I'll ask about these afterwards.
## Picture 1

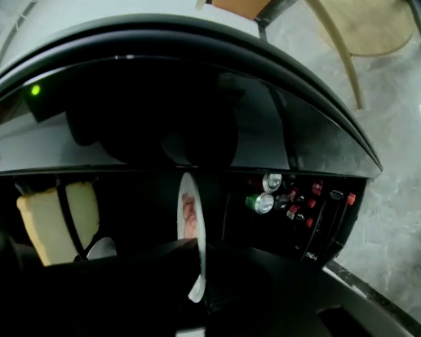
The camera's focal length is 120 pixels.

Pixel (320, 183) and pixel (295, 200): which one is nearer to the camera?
Pixel (320, 183), I think.
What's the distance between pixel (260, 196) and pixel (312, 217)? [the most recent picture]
Roughly 24.2 cm.
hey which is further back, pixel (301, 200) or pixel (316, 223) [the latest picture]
Pixel (301, 200) is the more distant one.
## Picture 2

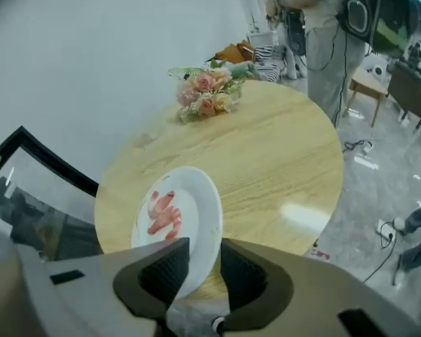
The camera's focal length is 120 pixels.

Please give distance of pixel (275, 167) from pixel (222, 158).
7.7 cm
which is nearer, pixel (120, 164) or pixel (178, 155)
The nearer one is pixel (178, 155).
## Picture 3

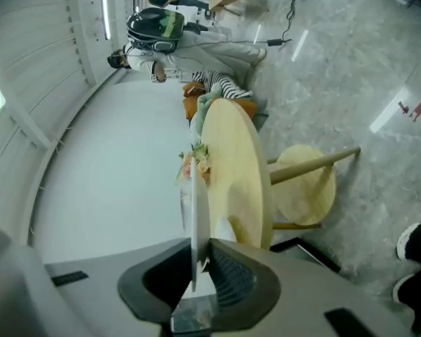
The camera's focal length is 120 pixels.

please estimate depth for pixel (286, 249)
Approximately 64.1 cm.
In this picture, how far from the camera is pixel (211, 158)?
It's 38.7 cm away.
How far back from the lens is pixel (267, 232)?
That's 12.7 cm.
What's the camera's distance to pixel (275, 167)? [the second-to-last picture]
I'd estimate 15.1 cm.
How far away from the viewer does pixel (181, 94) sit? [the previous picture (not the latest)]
Depth: 27.1 cm.
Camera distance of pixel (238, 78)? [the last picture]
About 127.0 cm.
